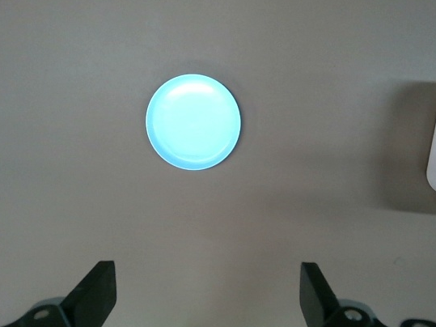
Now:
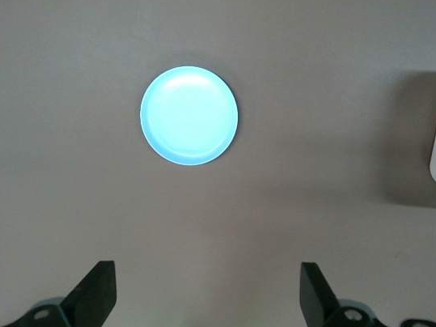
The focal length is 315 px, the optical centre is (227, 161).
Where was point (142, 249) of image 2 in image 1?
[145, 253]
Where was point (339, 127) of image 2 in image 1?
[338, 134]
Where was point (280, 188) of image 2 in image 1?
[281, 194]
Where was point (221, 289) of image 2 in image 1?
[222, 293]
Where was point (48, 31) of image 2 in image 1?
[58, 40]
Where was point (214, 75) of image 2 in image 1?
[218, 83]
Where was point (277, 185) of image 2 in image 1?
[278, 190]
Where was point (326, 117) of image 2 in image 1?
[326, 125]
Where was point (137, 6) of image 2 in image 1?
[145, 17]
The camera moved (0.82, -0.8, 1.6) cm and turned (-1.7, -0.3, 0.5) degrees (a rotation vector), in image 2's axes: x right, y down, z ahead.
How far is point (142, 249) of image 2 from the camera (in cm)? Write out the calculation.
Match in image 1: (145, 253)
Lens distortion: small
Without the rotation = (145, 253) rotated by (1.7, 0.3, -0.5) degrees = (148, 244)
Shift in x = 148 − 142 = 6 px, too small to triangulate
Depth ≈ 67.0 cm
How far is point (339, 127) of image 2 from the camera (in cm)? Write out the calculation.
Match in image 1: (338, 134)
Lens distortion: small
Without the rotation = (338, 134) rotated by (1.7, 0.3, -0.5) degrees = (340, 124)
Shift in y = 124 − 127 = -3 px, too small to triangulate
Depth ≈ 59.4 cm
